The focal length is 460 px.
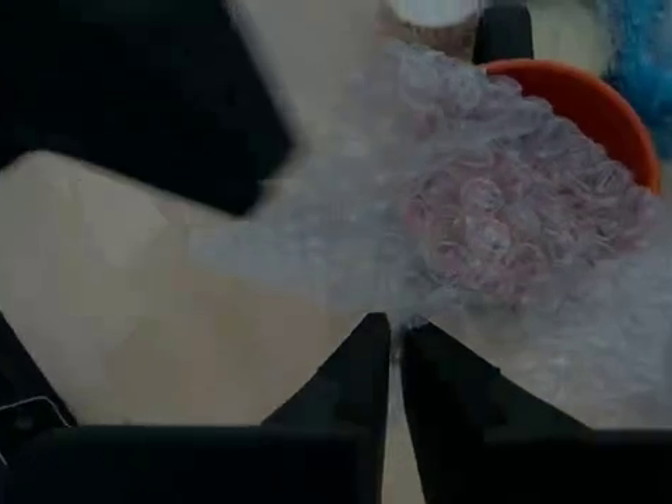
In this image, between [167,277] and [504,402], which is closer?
[504,402]

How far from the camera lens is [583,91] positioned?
0.158m

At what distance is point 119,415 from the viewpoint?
10.87 inches

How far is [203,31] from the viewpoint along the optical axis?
0.084 metres

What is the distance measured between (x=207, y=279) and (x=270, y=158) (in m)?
0.201

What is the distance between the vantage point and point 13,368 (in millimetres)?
288

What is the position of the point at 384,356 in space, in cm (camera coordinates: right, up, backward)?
(0.9, -1.8, -8.0)

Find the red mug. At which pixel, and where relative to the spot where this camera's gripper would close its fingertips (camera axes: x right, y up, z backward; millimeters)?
(602, 104), offset (80, 71, -48)

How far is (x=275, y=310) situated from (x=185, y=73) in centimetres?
19.9

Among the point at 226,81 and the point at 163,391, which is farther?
the point at 163,391

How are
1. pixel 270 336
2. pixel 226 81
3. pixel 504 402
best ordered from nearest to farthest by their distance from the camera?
1. pixel 504 402
2. pixel 226 81
3. pixel 270 336

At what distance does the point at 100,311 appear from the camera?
287 mm

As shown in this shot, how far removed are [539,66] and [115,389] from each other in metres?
0.282

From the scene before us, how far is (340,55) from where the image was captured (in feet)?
0.939

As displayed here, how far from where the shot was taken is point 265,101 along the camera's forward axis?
0.301ft

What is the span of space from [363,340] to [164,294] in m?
0.225

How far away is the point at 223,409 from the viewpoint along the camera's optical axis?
26.6cm

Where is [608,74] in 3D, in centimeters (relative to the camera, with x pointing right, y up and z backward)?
(14.0, 9.1, -22.7)
